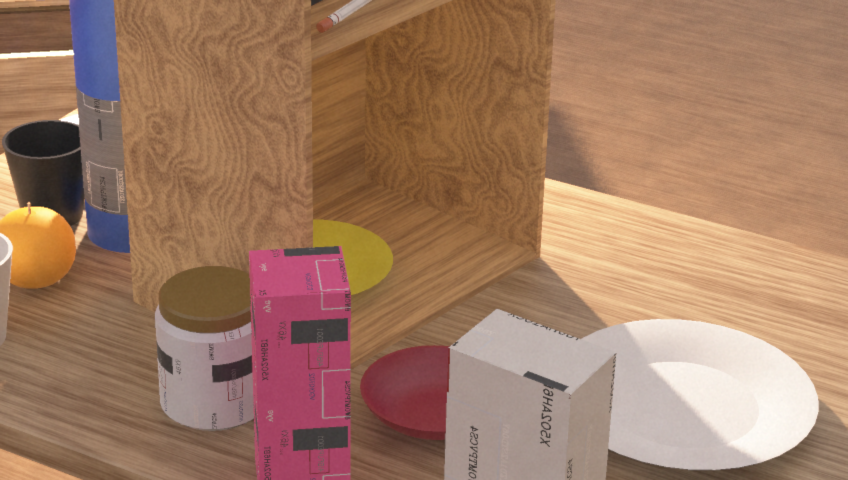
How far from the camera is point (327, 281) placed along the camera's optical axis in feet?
4.367

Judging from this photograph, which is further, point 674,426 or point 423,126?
point 423,126

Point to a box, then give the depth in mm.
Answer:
(301, 363), 1344 mm

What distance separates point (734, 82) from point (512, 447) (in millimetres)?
2365

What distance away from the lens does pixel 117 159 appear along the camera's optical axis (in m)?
1.684

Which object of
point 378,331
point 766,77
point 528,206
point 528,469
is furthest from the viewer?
point 766,77

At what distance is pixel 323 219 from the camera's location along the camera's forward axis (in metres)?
1.782

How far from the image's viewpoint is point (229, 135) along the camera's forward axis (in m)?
1.482

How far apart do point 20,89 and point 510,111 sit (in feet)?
2.935

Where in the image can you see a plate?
[703,395]

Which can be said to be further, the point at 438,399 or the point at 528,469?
the point at 438,399

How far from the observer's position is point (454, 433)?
1.330 meters

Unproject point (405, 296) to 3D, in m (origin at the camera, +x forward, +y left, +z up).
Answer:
(1.664, 0.016, -0.050)

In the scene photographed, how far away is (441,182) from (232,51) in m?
0.391

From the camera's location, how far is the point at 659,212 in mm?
1821

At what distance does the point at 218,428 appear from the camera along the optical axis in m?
1.485

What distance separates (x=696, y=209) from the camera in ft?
10.253

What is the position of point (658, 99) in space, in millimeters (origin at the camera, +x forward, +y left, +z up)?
(3493, -437, 262)

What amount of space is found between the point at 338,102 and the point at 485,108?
0.512 feet
